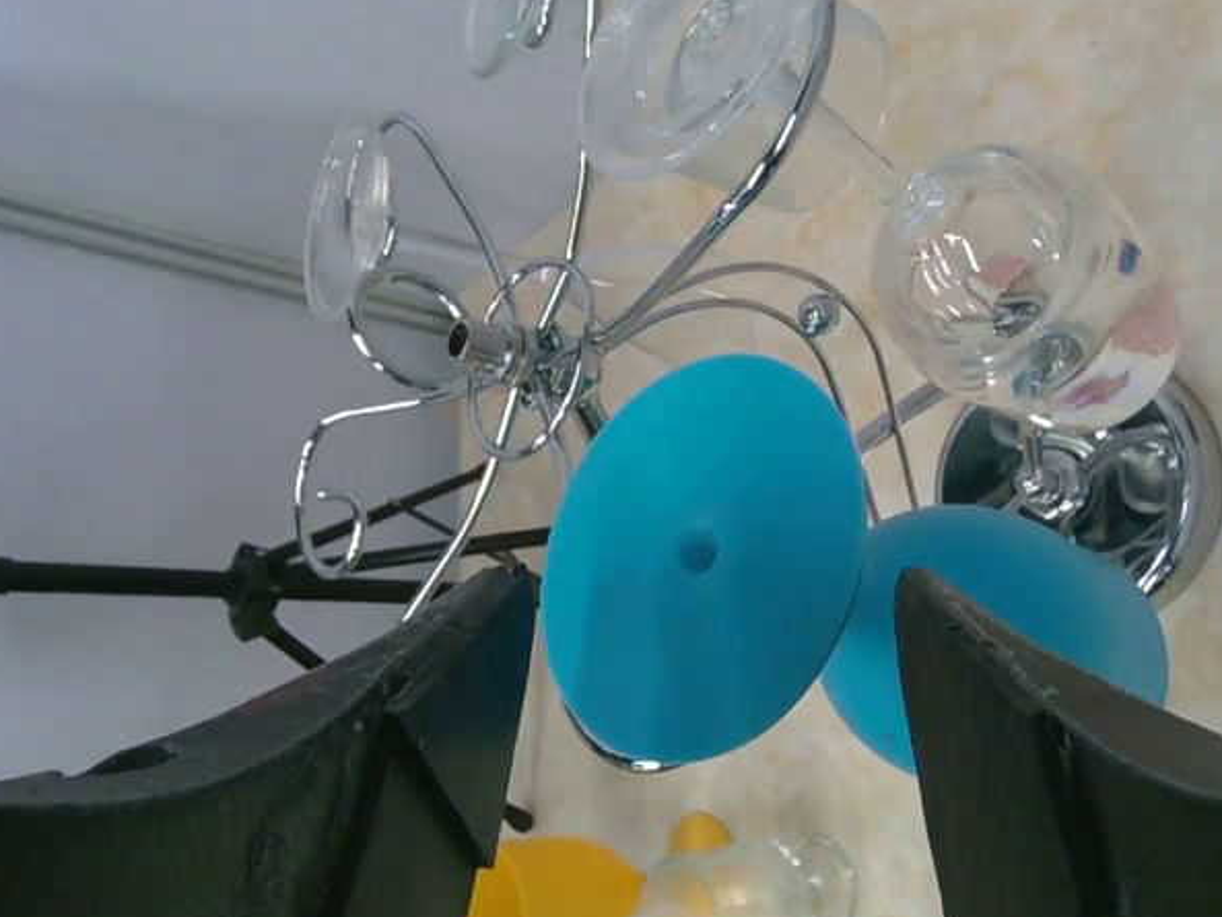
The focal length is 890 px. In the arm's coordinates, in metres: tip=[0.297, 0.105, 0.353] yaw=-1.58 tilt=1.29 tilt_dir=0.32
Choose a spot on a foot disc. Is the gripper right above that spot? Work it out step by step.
Foot disc: pixel (701, 547)
Where the gripper would land: (739, 586)
Error right in the picture ≈ -0.011 m
Error up in the picture ≈ 0.008 m
Picture right, in the arm's axes = (cos(yaw), sin(yaw)) = (cos(-1.58), sin(-1.58)) = (-0.009, -1.000)
Picture up, in the arm's axes = (-sin(yaw), cos(yaw)) = (1.000, -0.009)
Move = error right · picture right + error up · picture up = -0.011 · (-0.009, -1.000) + 0.008 · (1.000, -0.009) = (0.008, 0.011) m
Target = tip + move = (0.297, 0.105) + (0.008, 0.011) = (0.305, 0.116) m
Distance to move = √(0.008² + 0.011²) = 0.014 m
Lined up (within 0.02 m)? 0.014 < 0.02, so yes
